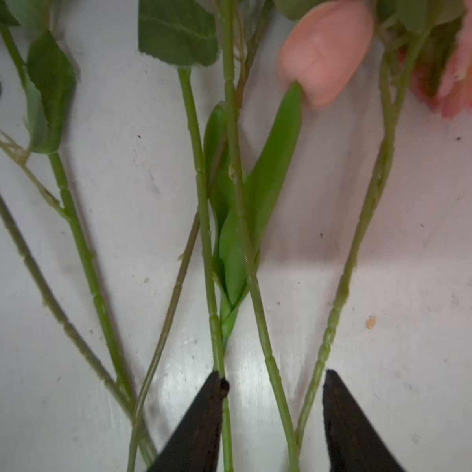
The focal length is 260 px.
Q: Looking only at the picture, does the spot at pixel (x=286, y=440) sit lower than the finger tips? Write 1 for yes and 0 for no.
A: 1
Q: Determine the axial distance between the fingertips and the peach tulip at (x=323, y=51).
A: Approximately 7 centimeters
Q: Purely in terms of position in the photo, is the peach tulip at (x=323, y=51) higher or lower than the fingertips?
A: Higher
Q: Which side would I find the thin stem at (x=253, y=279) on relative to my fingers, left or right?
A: Left
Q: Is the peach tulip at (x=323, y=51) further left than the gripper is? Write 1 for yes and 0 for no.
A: 0
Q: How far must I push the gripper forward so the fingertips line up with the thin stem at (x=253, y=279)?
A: Approximately 6 centimeters
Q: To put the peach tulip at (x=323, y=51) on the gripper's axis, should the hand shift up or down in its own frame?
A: Up
